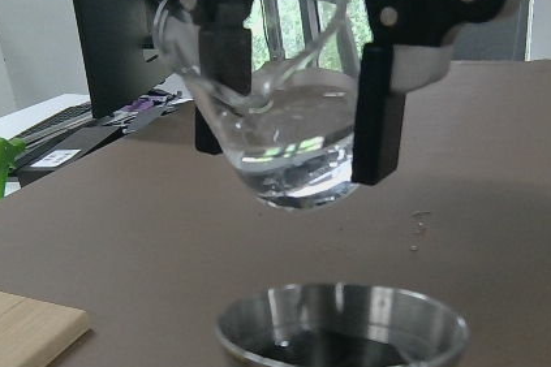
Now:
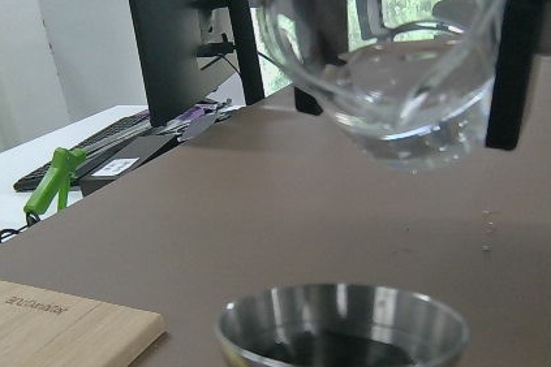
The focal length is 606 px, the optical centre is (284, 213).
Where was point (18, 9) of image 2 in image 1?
out of view
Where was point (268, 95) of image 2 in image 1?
hidden
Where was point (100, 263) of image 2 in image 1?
[30, 257]
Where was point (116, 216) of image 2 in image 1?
[50, 209]
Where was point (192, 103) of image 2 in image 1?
[139, 94]
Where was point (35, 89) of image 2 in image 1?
out of view
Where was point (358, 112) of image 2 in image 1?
moved
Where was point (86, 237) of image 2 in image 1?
[17, 230]
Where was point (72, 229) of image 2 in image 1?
[3, 222]
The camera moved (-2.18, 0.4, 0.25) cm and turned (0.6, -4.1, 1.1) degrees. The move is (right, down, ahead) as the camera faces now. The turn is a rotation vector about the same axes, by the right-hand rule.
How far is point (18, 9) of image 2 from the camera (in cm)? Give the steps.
Match in image 1: out of view, so can't triangulate
Depth ≈ 223.5 cm
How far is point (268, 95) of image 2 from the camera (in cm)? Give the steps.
Match in image 1: hidden, so can't triangulate
Depth ≈ 121.9 cm
